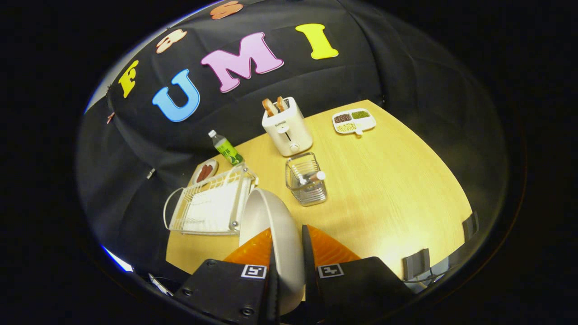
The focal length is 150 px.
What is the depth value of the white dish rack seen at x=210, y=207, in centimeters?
47.3 cm
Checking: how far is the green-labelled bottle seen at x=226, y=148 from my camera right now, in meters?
0.536 m
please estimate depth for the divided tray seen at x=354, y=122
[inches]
18.5 in
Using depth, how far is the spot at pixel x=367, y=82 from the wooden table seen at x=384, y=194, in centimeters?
76.1 cm
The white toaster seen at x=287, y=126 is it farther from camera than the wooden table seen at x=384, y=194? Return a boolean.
True
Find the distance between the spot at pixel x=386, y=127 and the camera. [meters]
0.415 m
